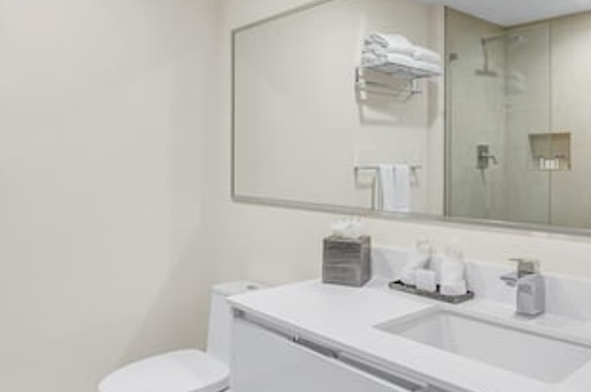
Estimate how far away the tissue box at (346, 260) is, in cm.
174.4
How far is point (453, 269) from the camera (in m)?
1.53
